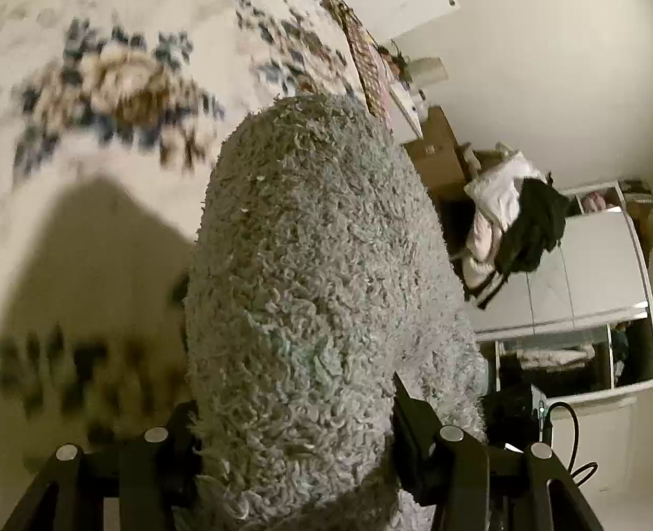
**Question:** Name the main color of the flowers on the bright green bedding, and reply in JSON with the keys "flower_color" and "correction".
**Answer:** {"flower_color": "beige-brown", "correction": "The bedding is cream or off-white, not bright green."}

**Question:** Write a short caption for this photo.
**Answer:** Robot gripper at work in a bedroom

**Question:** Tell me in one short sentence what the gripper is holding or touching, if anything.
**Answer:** The gripper is holding a fluffy gray fabric item.

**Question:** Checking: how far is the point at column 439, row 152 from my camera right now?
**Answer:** 1599 mm

